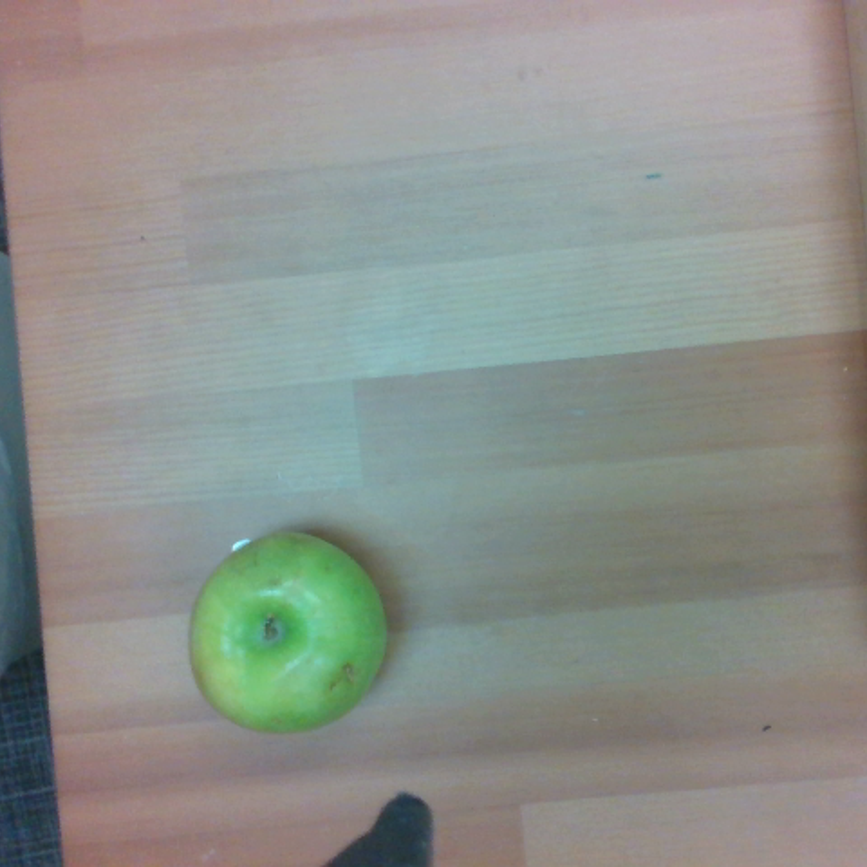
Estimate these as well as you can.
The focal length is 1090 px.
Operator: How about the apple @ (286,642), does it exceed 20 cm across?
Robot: No.
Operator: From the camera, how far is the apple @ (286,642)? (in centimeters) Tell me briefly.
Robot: The z-distance from the camera to the apple @ (286,642) is 38.1 cm.
